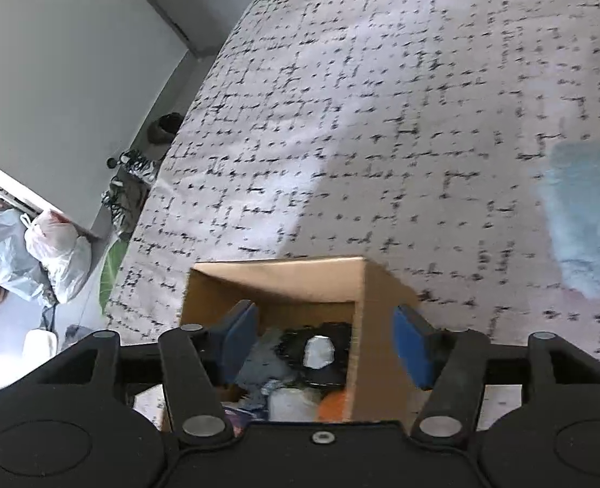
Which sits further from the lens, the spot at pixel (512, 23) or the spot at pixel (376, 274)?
The spot at pixel (512, 23)
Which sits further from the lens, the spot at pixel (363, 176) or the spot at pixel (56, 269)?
The spot at pixel (56, 269)
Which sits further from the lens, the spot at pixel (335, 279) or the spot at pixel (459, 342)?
The spot at pixel (335, 279)
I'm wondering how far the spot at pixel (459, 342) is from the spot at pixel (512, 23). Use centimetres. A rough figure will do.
41 cm
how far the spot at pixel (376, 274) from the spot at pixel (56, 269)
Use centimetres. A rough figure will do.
141 cm
